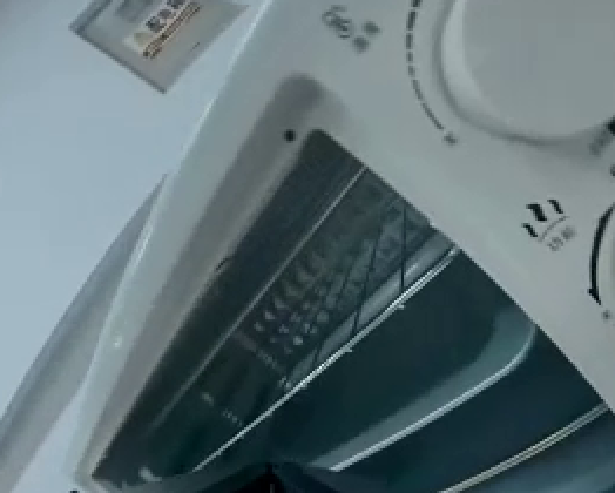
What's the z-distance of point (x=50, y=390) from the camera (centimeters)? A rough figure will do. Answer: Roughly 112 cm.
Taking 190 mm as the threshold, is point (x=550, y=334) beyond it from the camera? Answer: no
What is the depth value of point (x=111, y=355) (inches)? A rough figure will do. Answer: Approximately 5 in.
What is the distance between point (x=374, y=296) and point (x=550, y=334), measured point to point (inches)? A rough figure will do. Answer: ~11 in
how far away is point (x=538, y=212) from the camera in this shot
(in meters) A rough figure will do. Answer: Approximately 0.08 m.
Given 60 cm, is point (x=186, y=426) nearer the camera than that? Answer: yes
